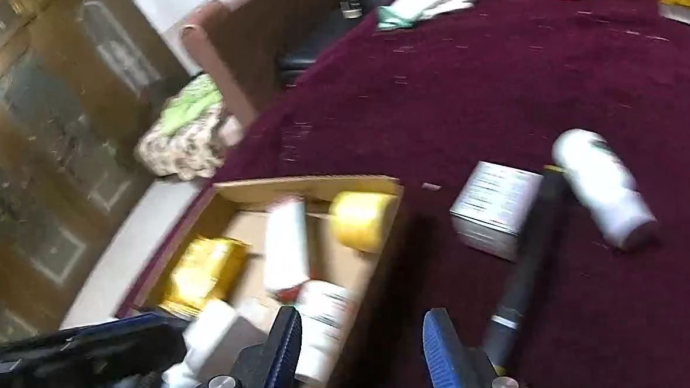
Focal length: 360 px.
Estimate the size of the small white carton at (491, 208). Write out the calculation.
True size ≈ 5.5 cm
Opposite edges: (476, 249), (508, 166)
Apparent size = √((508 − 476)² + (249 − 166)²) = 89 px
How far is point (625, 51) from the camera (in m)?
0.271
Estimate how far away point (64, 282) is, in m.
2.212
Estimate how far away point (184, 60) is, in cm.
282.3
